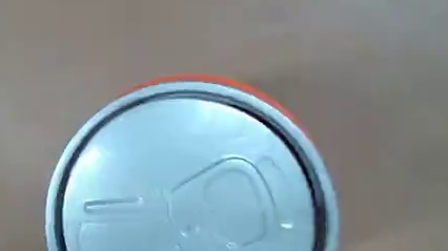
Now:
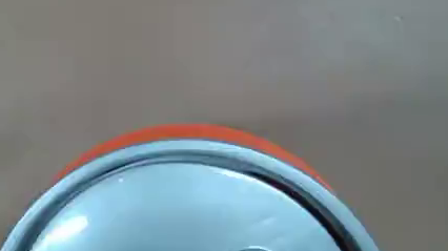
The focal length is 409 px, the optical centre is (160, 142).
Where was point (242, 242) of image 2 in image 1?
[224, 152]
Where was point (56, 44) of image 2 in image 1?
[85, 20]
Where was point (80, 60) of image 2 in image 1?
[106, 33]
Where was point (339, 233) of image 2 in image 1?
[294, 147]
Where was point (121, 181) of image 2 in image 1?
[137, 114]
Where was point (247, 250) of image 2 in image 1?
[228, 158]
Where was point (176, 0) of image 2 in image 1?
out of view
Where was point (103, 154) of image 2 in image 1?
[126, 93]
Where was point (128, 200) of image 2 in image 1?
[144, 125]
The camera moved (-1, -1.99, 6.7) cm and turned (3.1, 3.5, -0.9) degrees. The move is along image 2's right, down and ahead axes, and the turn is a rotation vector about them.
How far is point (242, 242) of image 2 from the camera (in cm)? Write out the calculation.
Same point in image 1: (224, 152)
Lens distortion: small
Without the rotation = (224, 152) rotated by (-3.1, -3.5, 0.9) degrees = (198, 175)
Disparity in y = 175 − 242 = -67 px
Pixels from centre = 175 − 142 = 33 px
Depth = (focal length × move down − pixels from centre × move ahead) / disparity = (409 × (-1.99) − 33 × 6.7) / (-67) = (-813.91 − 221.1) / (-67) = -1035.01 / (-67) = 15.4 cm
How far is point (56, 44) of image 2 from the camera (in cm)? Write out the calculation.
Same point in image 1: (85, 20)
Lens distortion: small
Without the rotation = (85, 20) rotated by (-3.1, -3.5, 0.9) degrees = (62, 41)
Disparity in x = 62 − 56 = 6 px, too small to triangulate
Depth ≈ 36.8 cm
